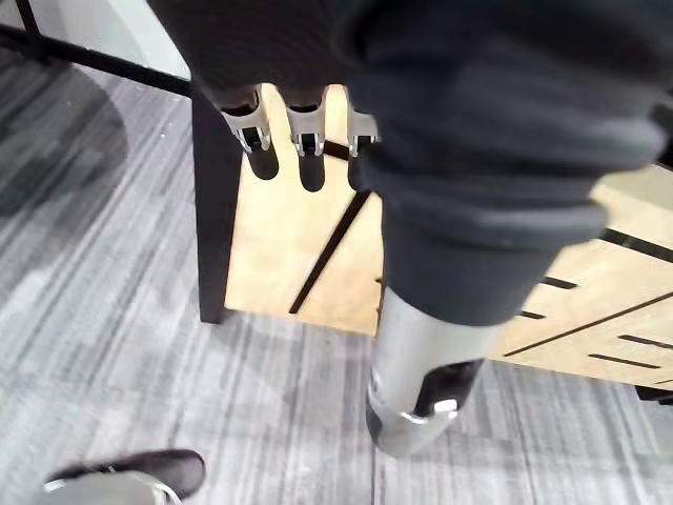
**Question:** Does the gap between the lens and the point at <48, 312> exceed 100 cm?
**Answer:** no

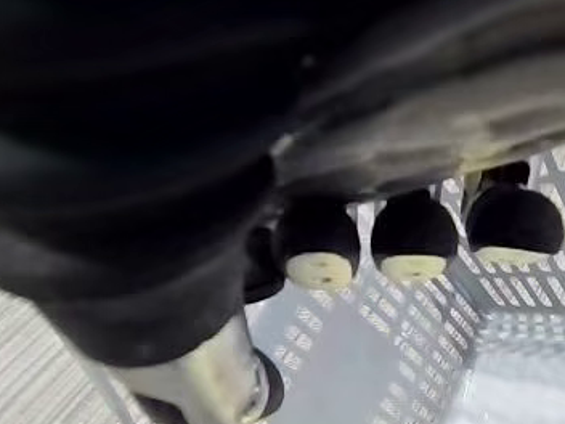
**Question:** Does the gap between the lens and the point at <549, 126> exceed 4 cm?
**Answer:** yes

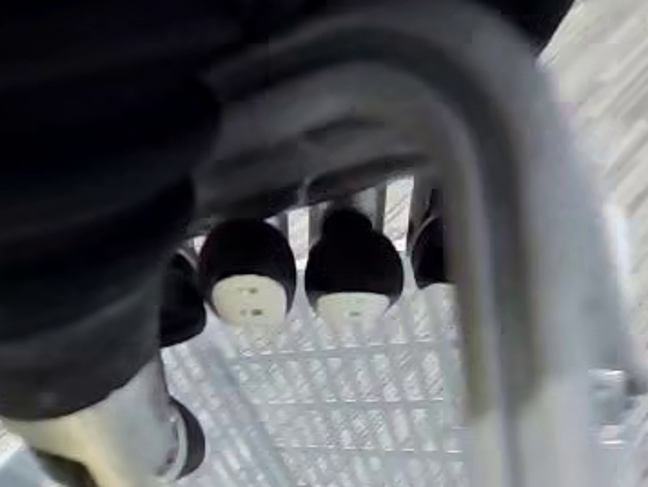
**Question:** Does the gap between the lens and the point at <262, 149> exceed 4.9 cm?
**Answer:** yes

